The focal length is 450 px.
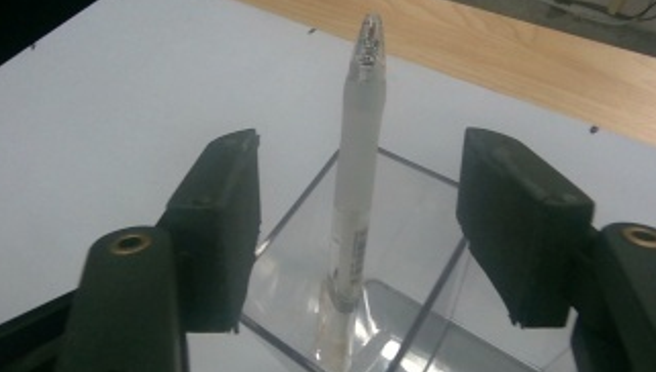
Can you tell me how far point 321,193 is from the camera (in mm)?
131

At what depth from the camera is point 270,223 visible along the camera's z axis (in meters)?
0.240

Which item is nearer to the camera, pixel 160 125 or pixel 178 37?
pixel 160 125

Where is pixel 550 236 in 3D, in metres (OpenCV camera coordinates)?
(0.037, 0.008, 0.075)

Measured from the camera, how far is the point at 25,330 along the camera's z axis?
0.066m

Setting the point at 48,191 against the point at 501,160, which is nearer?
the point at 501,160

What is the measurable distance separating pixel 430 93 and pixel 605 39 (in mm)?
1249

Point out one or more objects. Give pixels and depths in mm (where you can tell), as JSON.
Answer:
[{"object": "pen", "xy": [356, 199], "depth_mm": 130}, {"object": "clear holder", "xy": [426, 330]}]

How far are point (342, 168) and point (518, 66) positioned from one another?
0.785 ft

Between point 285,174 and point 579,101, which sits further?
point 579,101

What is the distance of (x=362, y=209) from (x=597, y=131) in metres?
0.187

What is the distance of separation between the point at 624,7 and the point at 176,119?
4.899ft

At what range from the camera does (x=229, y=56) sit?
0.324m

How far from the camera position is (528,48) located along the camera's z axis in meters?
0.321

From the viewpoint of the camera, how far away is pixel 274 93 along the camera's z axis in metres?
0.297

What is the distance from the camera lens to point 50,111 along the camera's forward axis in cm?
31.2

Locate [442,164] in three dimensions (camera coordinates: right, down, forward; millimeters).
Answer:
(64, -12, 249)

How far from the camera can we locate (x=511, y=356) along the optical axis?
0.621 feet
